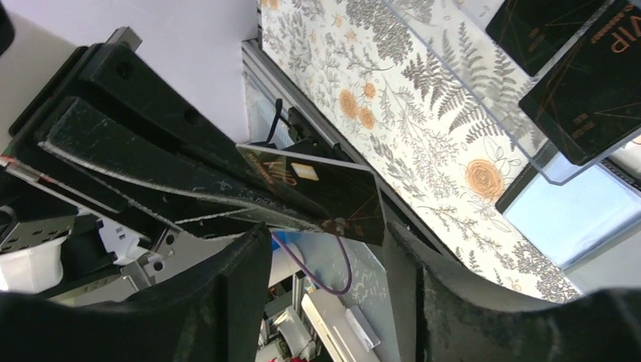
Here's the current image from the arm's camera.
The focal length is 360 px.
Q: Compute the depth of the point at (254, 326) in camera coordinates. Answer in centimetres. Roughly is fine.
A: 12 cm
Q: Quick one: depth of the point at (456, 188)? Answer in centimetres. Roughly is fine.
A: 37 cm
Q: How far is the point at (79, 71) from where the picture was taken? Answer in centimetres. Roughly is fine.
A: 14 cm
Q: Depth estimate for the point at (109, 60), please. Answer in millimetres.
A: 144 mm
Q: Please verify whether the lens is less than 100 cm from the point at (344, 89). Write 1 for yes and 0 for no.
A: 1
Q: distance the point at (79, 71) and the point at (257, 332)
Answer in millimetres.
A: 125 mm
